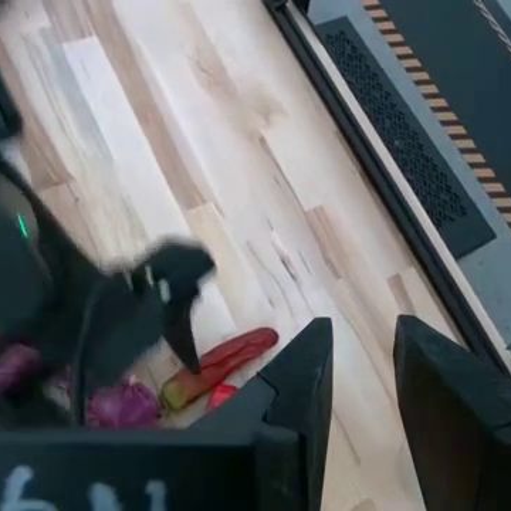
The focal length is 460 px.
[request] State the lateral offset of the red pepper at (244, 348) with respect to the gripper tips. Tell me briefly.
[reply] 89 mm to the left.
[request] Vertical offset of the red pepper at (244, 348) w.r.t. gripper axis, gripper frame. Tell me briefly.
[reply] Target offset 199 mm down.
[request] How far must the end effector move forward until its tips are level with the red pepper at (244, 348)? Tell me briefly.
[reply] The red pepper at (244, 348): 316 mm.
